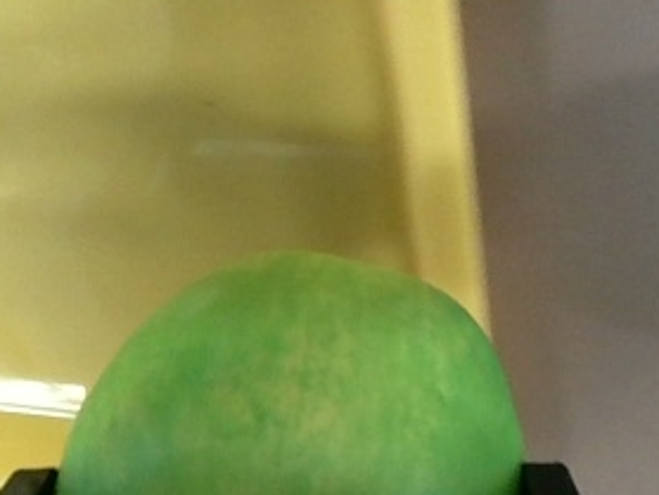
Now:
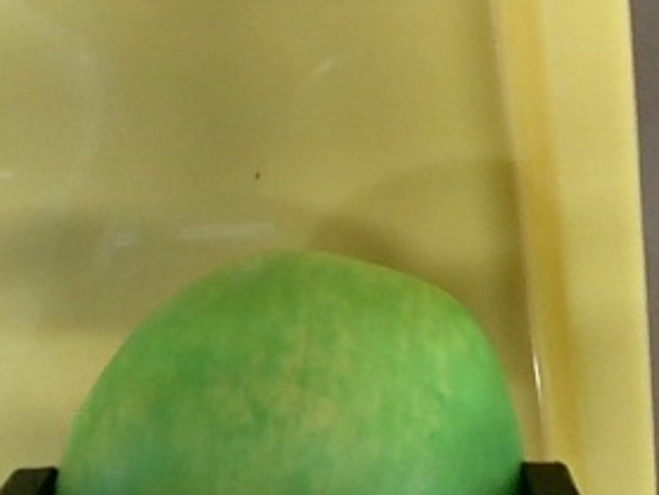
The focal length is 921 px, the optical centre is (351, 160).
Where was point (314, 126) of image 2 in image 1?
[257, 80]
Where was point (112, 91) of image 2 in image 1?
[105, 41]
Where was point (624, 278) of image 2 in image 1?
[466, 216]
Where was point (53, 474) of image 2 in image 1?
on the gripper
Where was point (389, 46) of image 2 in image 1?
[313, 24]
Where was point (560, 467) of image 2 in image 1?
on the gripper
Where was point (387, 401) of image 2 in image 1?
moved
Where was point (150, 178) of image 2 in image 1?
[134, 110]
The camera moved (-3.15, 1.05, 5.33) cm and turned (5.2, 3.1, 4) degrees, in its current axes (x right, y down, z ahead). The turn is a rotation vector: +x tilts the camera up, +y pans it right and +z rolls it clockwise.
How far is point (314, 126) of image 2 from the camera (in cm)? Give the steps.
Same point in image 1: (257, 80)
Lens distortion: small
With the camera's turn undone = (257, 80) rotated by (-5.2, -3.1, -4) degrees = (204, 172)
Shift in x = 204 - 314 = -110 px
Pixels from centre = 204 - 351 = -147 px
Depth = (focal length * move right - pixels from centre * move ahead) / shift = (921 * (-3.15) - (-147) * 5.33) / (-110) = (-2901.15 - (-783.51)) / (-110) = -2117.64 / (-110) = 19.3 cm
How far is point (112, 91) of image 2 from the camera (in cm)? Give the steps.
Same point in image 1: (105, 41)
Lens distortion: small
With the camera's turn undone = (105, 41) rotated by (-5.2, -3.1, -4) degrees = (48, 143)
Shift in x = 48 - 112 = -64 px
Pixels from centre = 48 - 351 = -303 px
Depth = (focal length * move right - pixels from centre * move ahead) / shift = (921 * (-3.15) - (-303) * 5.33) / (-64) = (-2901.15 - (-1614.99)) / (-64) = -1286.16 / (-64) = 20.1 cm
